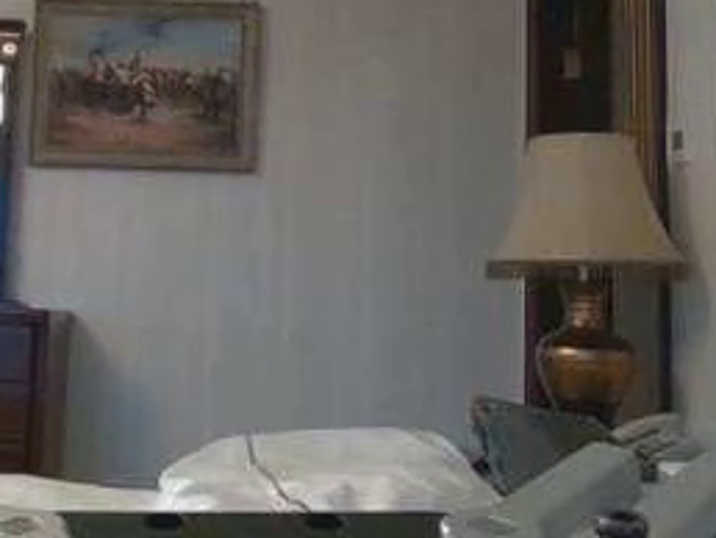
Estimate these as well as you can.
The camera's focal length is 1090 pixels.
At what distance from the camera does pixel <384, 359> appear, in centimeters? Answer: Approximately 375 centimeters
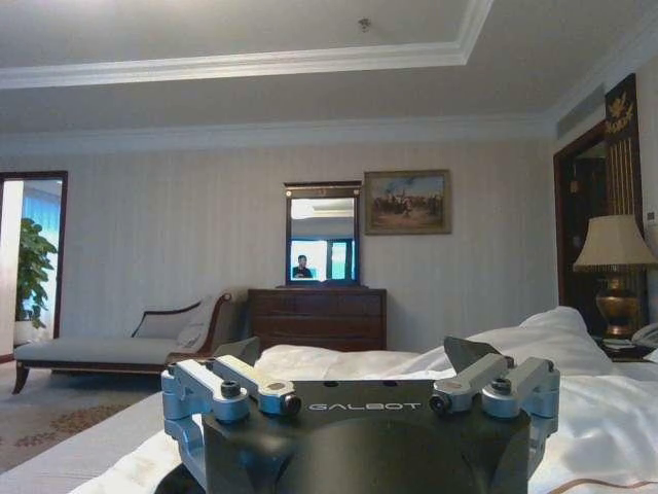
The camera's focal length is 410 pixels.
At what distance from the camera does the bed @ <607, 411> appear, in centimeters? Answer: Approximately 41 centimeters
